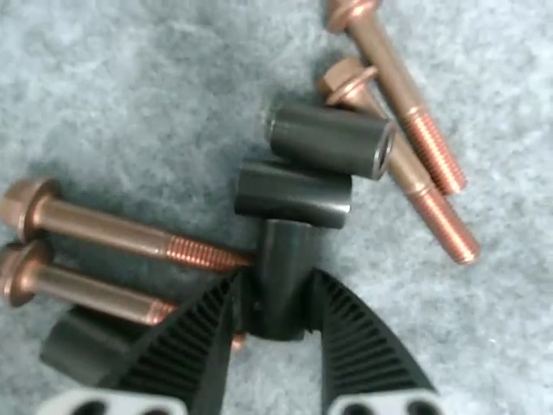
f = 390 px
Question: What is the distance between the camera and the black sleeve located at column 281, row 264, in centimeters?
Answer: The camera is 10.7 centimeters from the black sleeve located at column 281, row 264.

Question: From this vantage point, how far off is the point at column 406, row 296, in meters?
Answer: That's 0.114 meters.

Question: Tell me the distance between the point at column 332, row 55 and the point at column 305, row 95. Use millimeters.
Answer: Straight line: 15 millimeters.

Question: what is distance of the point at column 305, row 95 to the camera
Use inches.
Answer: 4.5 inches, roughly.

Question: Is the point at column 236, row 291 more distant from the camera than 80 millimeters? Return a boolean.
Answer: True

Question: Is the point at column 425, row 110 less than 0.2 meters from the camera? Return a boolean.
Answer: True

